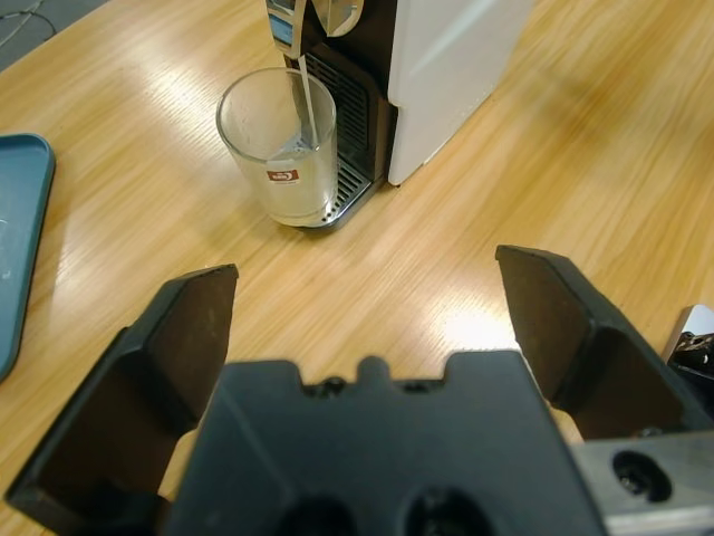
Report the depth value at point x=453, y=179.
The camera sees point x=453, y=179 at a depth of 32.2 cm.

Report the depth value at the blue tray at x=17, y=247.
The camera sees the blue tray at x=17, y=247 at a depth of 27.8 cm.

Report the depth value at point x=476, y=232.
The camera sees point x=476, y=232 at a depth of 30.6 cm.

